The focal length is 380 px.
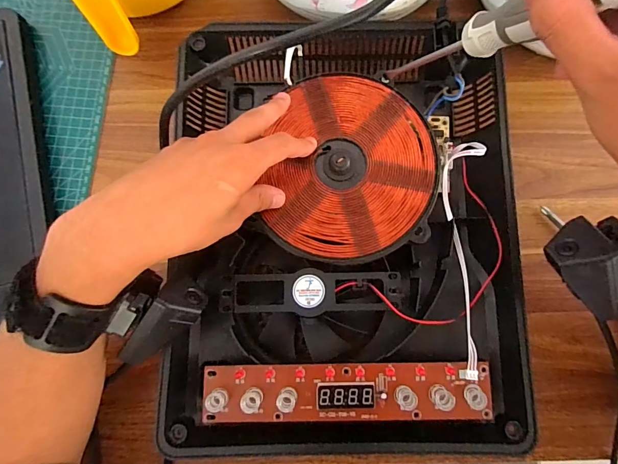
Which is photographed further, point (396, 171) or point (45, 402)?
point (396, 171)

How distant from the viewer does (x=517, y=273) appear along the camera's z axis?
0.926 feet

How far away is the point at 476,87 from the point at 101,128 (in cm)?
35.5

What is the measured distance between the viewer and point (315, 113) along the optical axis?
1.031 feet

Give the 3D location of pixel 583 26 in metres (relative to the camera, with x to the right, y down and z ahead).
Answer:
(0.111, -0.083, 0.146)

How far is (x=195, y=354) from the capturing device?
311mm

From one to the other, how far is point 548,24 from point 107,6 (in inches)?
12.62

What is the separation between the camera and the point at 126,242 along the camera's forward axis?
0.200m

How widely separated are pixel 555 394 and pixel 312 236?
0.251m

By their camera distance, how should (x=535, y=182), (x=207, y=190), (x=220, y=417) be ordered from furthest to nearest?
(x=535, y=182) → (x=220, y=417) → (x=207, y=190)

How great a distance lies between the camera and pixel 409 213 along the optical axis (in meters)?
0.297

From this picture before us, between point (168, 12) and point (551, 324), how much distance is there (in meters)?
0.472

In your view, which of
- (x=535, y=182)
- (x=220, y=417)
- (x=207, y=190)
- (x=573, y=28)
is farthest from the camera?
(x=535, y=182)

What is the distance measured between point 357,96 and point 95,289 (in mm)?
237

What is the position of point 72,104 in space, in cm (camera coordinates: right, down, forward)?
(-22.6, -12.3, 37.5)

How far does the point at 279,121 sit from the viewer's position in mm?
311

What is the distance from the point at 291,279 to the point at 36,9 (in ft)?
1.250

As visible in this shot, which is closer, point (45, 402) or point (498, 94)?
point (45, 402)

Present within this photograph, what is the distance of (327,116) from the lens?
0.313 m

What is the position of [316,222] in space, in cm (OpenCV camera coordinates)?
(0.7, -0.8, 30.2)

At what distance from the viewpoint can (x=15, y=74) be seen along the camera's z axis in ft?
1.215

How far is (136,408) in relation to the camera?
0.330m

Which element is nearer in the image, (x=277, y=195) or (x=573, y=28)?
(x=573, y=28)
